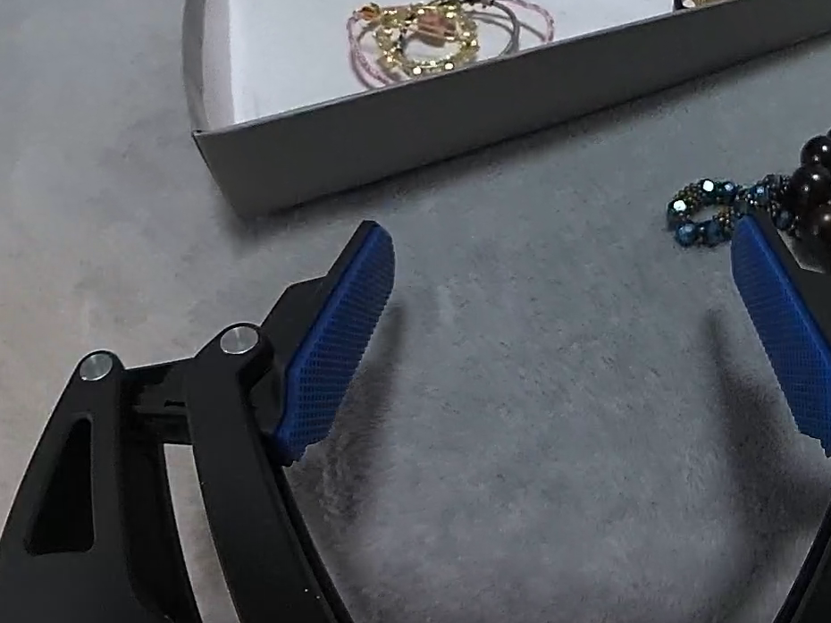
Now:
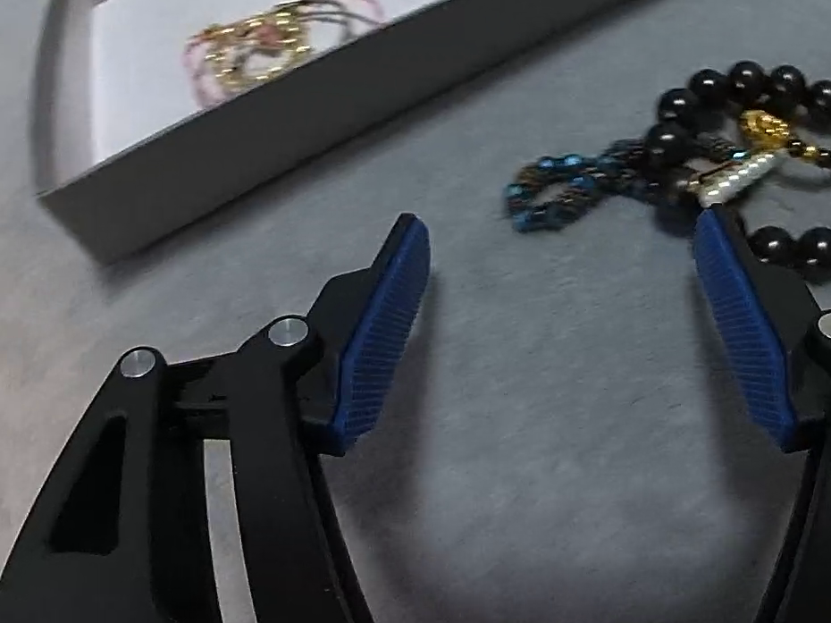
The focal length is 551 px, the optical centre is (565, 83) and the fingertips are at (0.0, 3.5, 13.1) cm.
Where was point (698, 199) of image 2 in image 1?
out of view
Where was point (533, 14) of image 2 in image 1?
[689, 53]
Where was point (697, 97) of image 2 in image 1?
out of view
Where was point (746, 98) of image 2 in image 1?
out of view
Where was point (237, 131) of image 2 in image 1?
[405, 114]
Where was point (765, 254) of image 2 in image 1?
out of view
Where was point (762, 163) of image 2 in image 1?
out of view
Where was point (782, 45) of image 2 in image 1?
out of view
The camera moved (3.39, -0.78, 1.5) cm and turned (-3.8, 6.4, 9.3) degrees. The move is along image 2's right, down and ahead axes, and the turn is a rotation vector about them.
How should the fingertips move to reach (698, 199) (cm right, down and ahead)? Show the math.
Same point in image 1: out of view, so can't triangulate
Depth ≈ 13.5 cm
Right of the camera ≈ 3.4 cm
Down from the camera ≈ 2.9 cm
Offset = (right, down, depth) - fingertips = (3.4, 2.9, 13.5) - (0.0, 3.5, 13.1) = (3.4, -0.6, 0.4) cm
Between the fingers? maybe
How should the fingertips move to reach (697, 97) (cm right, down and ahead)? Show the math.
Same point in image 1: out of view, so can't triangulate
Depth ≈ 16.3 cm
Right of the camera = (x - centre x) × depth / focal length = (697 - 565) × 16.3 / 551 = 3.9 cm
Down from the camera = (y - centre y) × depth / focal length = (97 - 83) × 16.3 / 551 = 0.4 cm
Offset = (right, down, depth) - fingertips = (3.9, 0.4, 16.3) - (0.0, 3.5, 13.1) = (3.9, -3.1, 3.2) cm
Between the fingers? no
